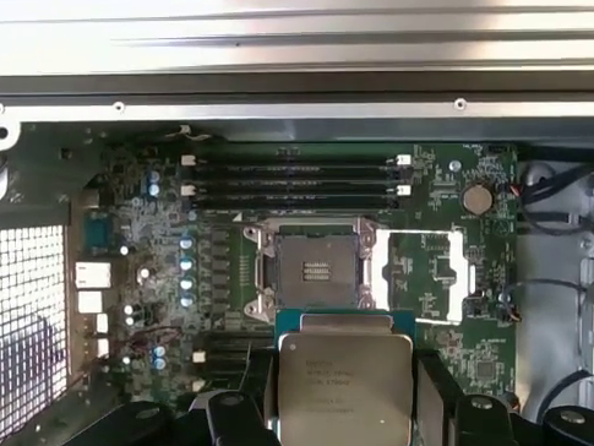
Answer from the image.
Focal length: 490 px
> How far back is the spot at pixel column 31, row 333 relative to the spot at pixel column 347, row 436, as seen by the camera in inches? Tell me briefly.
Something like 4.8 in.
> Give me the range from the camera to the spot at pixel column 1, row 408. I need it in inches. Tell me briefly.
Looks like 9.8 in.
> The cpu at column 345, row 390 vs the spot at pixel column 121, row 143, which is nearer the lens? Answer in a sentence.
The cpu at column 345, row 390 is nearer.
